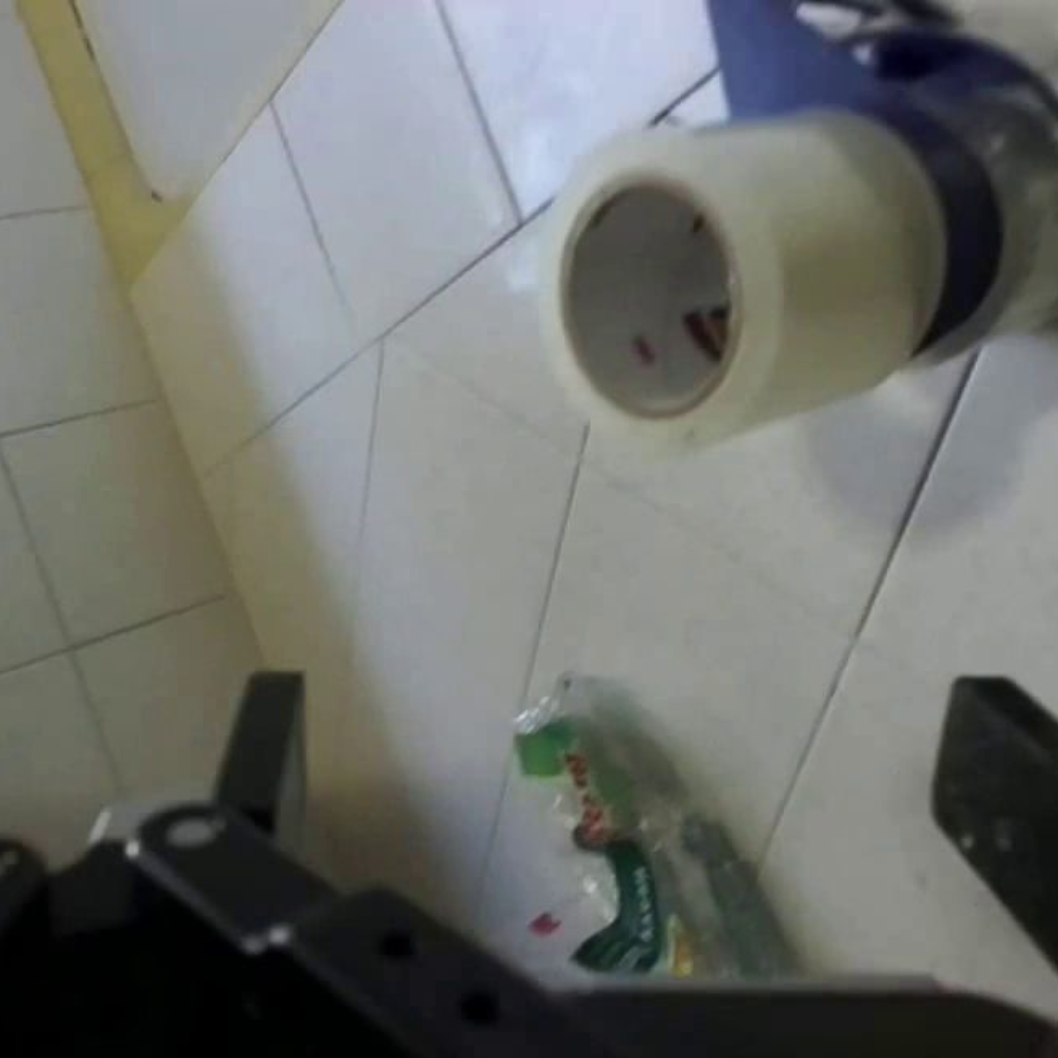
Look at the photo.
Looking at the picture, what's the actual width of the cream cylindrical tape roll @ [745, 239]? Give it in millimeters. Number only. 52
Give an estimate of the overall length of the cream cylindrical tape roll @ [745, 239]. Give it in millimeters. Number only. 73
